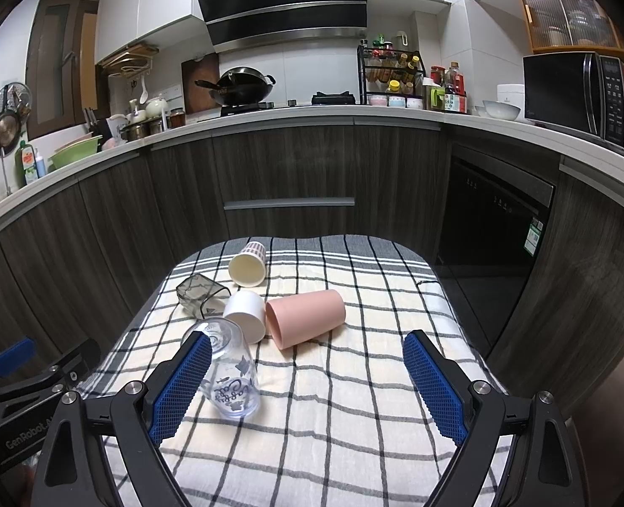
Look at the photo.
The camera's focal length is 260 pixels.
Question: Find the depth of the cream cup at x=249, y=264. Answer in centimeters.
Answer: 49.3 centimeters

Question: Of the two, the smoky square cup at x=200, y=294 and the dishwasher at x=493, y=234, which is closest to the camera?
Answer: the smoky square cup

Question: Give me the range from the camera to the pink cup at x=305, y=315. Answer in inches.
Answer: 13.9 inches

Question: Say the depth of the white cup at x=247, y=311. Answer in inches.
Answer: 13.9 inches

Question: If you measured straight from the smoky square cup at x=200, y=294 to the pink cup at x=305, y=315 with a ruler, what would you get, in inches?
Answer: 7.4 inches

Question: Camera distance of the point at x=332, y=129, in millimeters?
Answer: 944 millimeters

